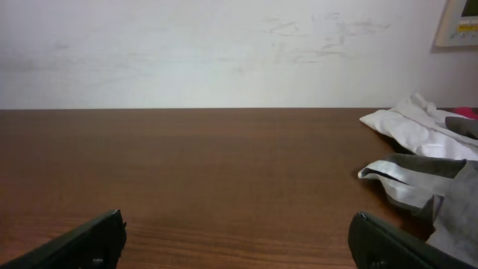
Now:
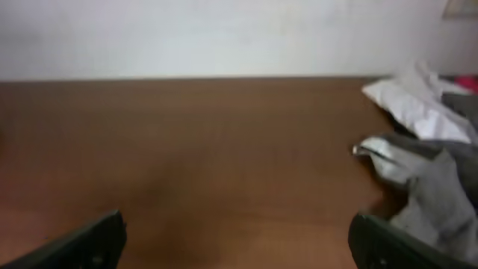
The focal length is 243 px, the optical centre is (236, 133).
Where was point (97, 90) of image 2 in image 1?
[86, 118]
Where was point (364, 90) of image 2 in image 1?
[363, 119]
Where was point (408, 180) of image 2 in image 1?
[430, 200]
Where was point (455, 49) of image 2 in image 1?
[449, 82]
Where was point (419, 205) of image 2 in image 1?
[448, 232]
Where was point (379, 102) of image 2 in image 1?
[380, 129]
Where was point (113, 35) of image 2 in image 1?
[109, 65]
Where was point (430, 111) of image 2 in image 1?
[436, 135]
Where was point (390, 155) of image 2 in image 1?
[402, 176]
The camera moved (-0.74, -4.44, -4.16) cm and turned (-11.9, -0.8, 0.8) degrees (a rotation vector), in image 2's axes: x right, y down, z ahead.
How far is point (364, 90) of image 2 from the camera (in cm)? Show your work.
Match in image 1: (363, 119)
Lens distortion: small
Without the rotation = (363, 119) rotated by (11.9, 0.8, -0.8) degrees = (371, 65)
Parallax in y = 65 - 90 = -25 px
Pixels from centre = 65 - 133 = -68 px
Depth = (focal length · move down - pixels from centre · move ahead) / parallax = (243 · (-4.44) - (-68) · (-4.16)) / (-25) = (-1078.92 - 282.88) / (-25) = -1361.8 / (-25) = 54.5 cm
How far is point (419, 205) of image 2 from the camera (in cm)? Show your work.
Match in image 1: (448, 232)
Lens distortion: small
Without the rotation = (448, 232) rotated by (11.9, 0.8, -0.8) degrees = (442, 175)
Parallax in y = 175 - 205 = -30 px
Pixels from centre = 175 - 133 = 42 px
Depth = (focal length · move down - pixels from centre · move ahead) / parallax = (243 · (-4.44) - 42 · (-4.16)) / (-30) = (-1078.92 - (-174.72)) / (-30) = -904.2 / (-30) = 30.1 cm
